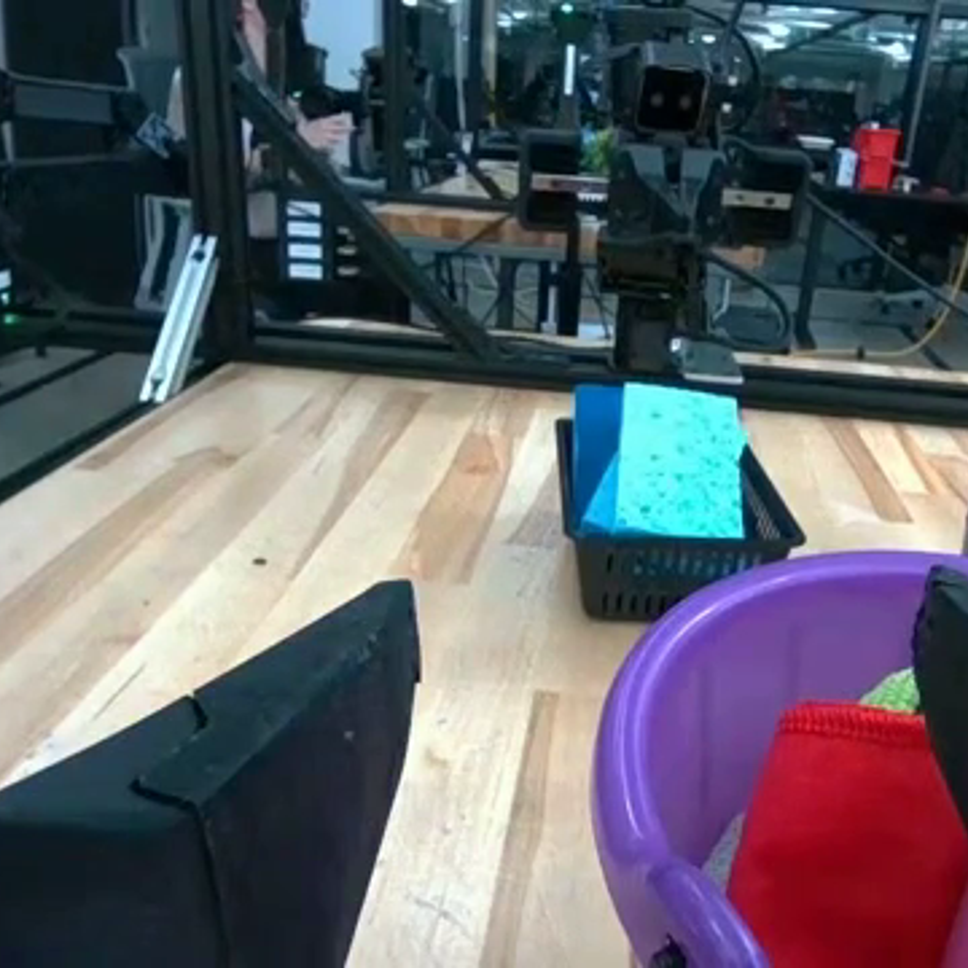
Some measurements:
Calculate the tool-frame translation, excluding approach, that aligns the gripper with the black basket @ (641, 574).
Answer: The in-plane displacement from the gripper axis to the black basket @ (641, 574) amounts to 1.0 centimeters to the right and 13.5 centimeters down.
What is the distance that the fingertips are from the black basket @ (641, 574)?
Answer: Distance from the claw tips to the black basket @ (641, 574) is estimated at 31.2 centimeters.
